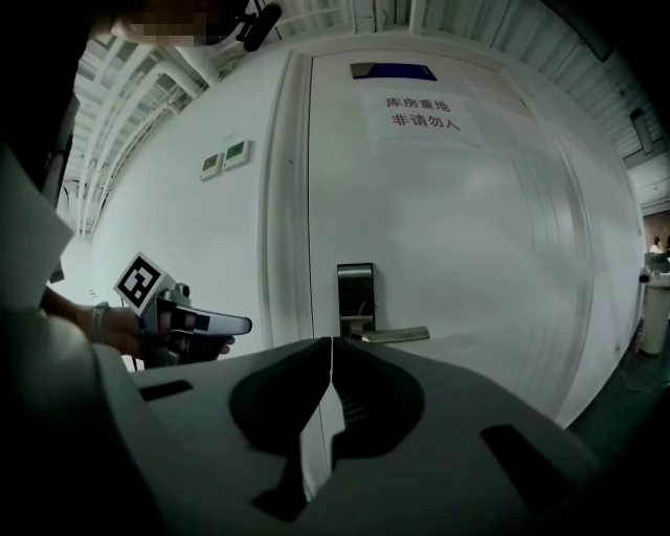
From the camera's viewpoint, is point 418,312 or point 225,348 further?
point 418,312

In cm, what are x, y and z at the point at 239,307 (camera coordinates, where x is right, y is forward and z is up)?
(-24.5, 35.6, -11.1)

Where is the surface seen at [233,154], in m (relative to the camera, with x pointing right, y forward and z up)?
(-0.306, 0.369, 0.328)

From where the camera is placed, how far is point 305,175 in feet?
1.129

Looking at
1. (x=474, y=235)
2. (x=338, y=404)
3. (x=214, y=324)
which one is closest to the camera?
(x=214, y=324)

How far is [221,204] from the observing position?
14.94 inches

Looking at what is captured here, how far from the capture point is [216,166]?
377 millimetres

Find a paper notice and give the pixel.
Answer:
(423, 112)

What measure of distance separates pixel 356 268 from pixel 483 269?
0.283 metres

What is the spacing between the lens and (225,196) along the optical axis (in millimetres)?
378

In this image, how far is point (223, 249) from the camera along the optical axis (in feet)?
1.218

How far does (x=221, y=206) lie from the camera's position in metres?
0.379

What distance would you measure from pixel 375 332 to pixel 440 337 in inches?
6.30

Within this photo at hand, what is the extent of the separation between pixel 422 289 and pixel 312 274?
231 mm

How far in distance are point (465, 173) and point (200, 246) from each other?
74.2 cm

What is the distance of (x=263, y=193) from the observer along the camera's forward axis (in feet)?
1.075

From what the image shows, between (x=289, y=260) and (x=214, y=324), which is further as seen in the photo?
(x=289, y=260)

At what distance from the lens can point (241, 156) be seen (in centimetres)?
36.3
